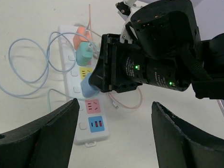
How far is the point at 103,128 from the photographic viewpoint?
0.417 meters

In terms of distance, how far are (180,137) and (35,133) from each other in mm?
64

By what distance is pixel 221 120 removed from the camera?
0.690m

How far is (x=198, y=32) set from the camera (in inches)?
8.94

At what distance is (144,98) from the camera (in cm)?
55.0

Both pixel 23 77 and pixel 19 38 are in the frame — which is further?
pixel 19 38

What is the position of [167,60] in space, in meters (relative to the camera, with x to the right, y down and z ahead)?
(0.074, -0.031, 0.244)

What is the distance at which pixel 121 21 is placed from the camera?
65.0cm

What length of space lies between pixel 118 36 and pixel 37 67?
225mm

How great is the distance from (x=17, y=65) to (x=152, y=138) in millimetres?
380

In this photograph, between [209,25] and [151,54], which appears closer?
[151,54]

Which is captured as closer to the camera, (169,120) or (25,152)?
(25,152)

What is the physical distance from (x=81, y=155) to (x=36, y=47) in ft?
0.902

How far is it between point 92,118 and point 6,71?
0.207m

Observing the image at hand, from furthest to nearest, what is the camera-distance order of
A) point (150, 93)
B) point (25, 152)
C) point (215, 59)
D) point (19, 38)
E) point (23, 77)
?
point (150, 93) > point (19, 38) > point (23, 77) > point (215, 59) > point (25, 152)

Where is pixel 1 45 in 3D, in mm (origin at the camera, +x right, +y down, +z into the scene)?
(-243, -85, 419)

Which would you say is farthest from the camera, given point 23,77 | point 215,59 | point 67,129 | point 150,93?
point 150,93

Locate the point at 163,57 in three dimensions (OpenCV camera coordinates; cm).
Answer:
(6.4, -3.3, 22.6)

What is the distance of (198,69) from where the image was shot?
0.212 m

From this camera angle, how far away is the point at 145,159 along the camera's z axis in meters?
0.468

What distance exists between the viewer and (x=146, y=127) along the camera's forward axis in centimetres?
51.0

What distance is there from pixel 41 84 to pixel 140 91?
0.275 metres

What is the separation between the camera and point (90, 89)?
1.297ft
